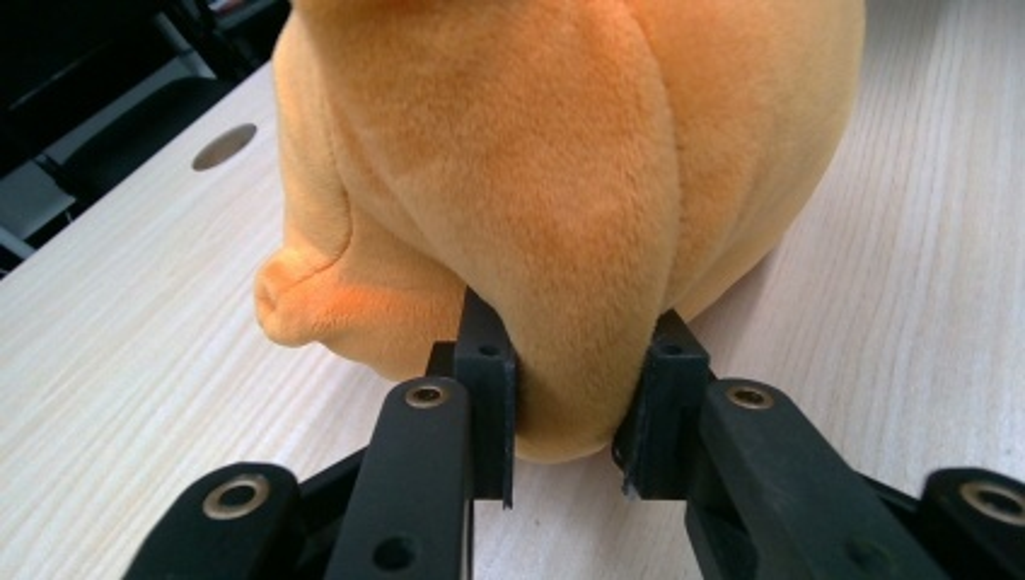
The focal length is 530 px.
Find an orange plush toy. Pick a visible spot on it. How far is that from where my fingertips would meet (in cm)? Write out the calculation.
Where the fingertips would meet: pixel (557, 325), depth ≈ 11.4 cm
Orange plush toy: pixel (557, 153), depth ≈ 7.9 cm
Forward = object depth - fingertip depth = 7.9 - 11.4 = -3.5 cm
Right of the fingertips ≈ -0.3 cm
Down from the fingertips ≈ -2.8 cm
Distance = √(forward² + right² + down²) = √((-3.5)² + (-0.3)² + (-2.8)²) = 4.5 cm
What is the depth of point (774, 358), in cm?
12.9
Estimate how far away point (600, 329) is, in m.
0.074
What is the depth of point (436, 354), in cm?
9.0
